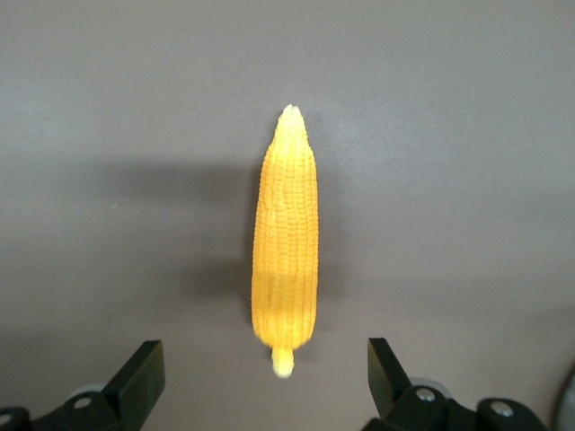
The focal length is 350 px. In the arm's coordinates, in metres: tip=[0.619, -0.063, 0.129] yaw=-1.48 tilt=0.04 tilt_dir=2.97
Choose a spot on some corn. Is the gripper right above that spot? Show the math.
Corn: at (285, 260)
Spot straight below the gripper: (274, 286)
Offset right in the picture ≈ 0.008 m
Offset up in the picture ≈ 0.017 m
Picture right, in the arm's axes = (cos(yaw), sin(yaw)) = (cos(-1.48), sin(-1.48)) = (0.091, -0.996)
Picture up, in the arm's axes = (-sin(yaw), cos(yaw)) = (0.996, 0.091)
Move = offset right * picture right + offset up * picture up = 0.008 * (0.091, -0.996) + 0.017 * (0.996, 0.091) = (0.018, -0.006) m
Target = tip + move = (0.619, -0.063) + (0.018, -0.006) = (0.637, -0.069) m
Length of the move = sqrt(0.018^2 + (-0.006)^2) = 0.019 m
Lined up (within 0.02 m)? 0.019 < 0.02, so yes
